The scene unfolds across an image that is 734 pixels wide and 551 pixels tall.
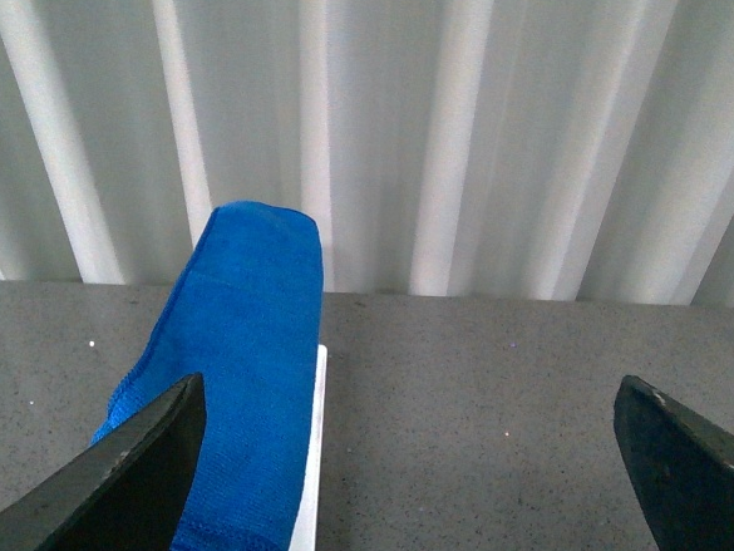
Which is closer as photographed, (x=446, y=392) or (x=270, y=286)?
(x=270, y=286)

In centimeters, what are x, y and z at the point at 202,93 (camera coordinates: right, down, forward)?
(-17.1, -19.0, 52.3)

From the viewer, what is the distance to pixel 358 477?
1.376 ft

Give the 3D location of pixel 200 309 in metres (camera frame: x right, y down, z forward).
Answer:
(-0.111, 0.023, 0.330)

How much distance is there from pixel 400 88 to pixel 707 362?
0.473 metres

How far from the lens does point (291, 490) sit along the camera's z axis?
0.275 meters

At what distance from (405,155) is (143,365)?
0.427 metres

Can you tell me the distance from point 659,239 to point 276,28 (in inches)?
21.10

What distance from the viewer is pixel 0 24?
0.495m

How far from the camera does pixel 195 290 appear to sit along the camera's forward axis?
0.341m

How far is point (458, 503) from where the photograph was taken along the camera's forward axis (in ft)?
1.313

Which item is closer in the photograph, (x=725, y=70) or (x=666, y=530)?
(x=666, y=530)

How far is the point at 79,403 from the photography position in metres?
0.472

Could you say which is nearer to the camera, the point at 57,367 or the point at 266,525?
the point at 266,525

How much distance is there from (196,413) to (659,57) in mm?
621

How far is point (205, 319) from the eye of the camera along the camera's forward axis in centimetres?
32.5

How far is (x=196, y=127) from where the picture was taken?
0.535 metres

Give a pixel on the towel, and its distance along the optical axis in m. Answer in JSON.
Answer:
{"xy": [241, 358], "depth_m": 0.315}
